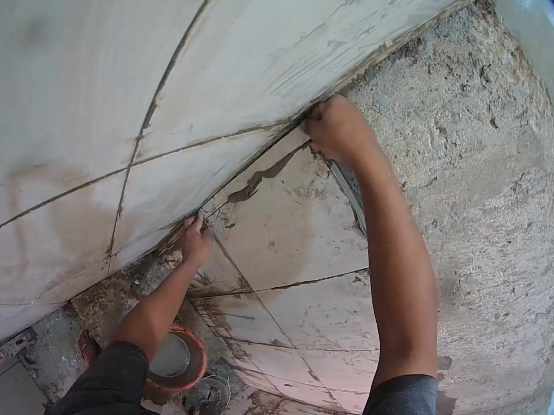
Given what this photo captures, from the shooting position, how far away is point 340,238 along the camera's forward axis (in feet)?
1.386

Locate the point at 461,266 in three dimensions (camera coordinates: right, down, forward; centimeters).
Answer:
(33.0, 10.1, 31.7)

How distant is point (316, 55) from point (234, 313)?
0.866m

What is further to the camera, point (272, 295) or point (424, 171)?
point (272, 295)

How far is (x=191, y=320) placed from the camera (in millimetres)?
1070

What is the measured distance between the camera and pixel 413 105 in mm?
275

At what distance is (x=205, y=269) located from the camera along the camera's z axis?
79.1 cm

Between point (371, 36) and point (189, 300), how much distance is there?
1191 millimetres

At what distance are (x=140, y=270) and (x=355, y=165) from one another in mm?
1039

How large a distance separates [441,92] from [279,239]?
421 mm

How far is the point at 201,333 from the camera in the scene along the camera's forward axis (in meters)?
1.052

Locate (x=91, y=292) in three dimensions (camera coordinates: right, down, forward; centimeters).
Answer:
(-78.3, 36.4, 73.9)

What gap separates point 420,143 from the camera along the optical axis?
0.293m

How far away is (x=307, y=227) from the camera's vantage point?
0.457 meters

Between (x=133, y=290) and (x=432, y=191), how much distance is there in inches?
44.18

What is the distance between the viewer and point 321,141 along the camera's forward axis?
0.299 m

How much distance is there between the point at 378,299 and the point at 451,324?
296 millimetres

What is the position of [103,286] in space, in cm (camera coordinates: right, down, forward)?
(-74.4, 34.5, 79.0)

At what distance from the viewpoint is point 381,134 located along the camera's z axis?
1.059ft
